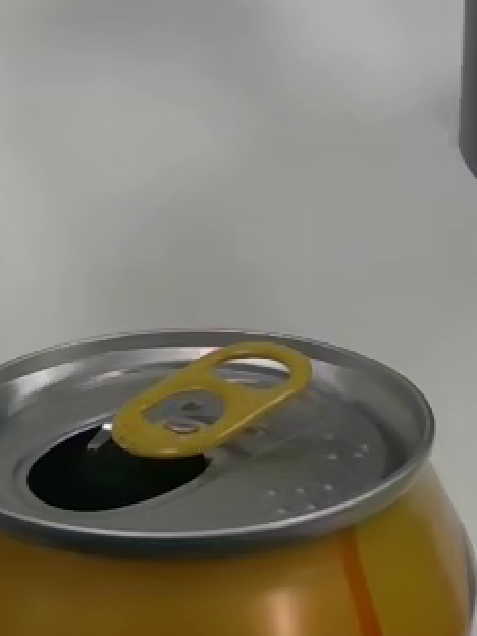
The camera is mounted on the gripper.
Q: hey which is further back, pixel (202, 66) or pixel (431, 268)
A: pixel (202, 66)
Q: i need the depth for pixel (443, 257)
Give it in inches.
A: 13.6
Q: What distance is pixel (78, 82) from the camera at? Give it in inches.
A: 19.3
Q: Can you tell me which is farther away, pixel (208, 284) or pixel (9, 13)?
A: pixel (9, 13)
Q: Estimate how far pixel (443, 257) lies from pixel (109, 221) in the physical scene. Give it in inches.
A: 6.0
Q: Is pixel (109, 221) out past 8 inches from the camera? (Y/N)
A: Y
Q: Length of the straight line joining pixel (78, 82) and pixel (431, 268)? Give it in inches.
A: 10.2
